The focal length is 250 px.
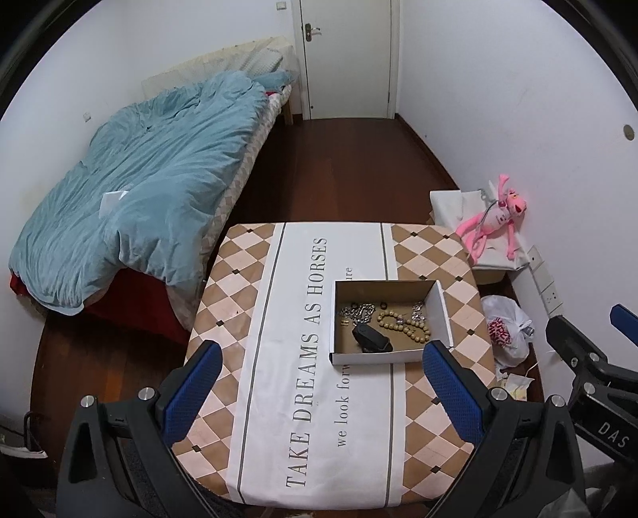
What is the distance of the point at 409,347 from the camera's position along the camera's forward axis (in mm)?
381

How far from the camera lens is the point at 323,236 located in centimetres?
54.2

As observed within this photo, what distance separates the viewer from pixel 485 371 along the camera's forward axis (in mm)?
337

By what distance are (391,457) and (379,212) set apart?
1160 mm

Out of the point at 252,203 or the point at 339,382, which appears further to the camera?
the point at 252,203

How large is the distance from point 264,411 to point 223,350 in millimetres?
132

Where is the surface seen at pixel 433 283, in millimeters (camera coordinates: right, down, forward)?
(192, 21, 384)

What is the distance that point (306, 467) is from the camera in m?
0.28

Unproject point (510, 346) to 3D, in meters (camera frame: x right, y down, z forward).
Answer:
(0.646, 0.256, 0.615)

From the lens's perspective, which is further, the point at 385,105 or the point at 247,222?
the point at 385,105

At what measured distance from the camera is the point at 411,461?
0.27 meters

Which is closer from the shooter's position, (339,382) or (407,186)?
(339,382)

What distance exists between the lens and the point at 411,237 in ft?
1.73

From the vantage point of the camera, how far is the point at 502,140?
2.381 feet

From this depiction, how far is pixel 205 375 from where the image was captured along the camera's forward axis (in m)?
0.09

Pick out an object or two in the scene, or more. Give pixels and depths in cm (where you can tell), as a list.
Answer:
- box (379, 356): 32.6 cm
- silver chains (362, 311)

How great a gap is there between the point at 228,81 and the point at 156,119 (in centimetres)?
62.1

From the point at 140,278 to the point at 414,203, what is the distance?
1335 millimetres
